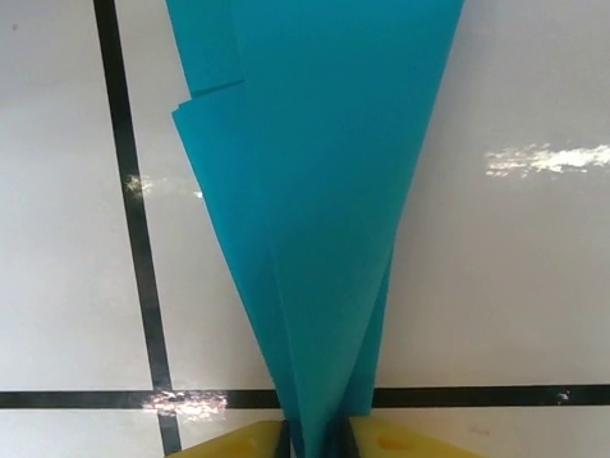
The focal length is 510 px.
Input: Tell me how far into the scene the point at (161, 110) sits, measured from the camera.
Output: 90 mm
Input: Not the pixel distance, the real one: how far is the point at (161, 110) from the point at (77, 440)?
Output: 70 mm
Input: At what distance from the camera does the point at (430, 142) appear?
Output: 83 mm
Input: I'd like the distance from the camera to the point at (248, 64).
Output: 76 mm
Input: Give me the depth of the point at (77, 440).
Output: 103 mm
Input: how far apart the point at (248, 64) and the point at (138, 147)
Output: 28 mm
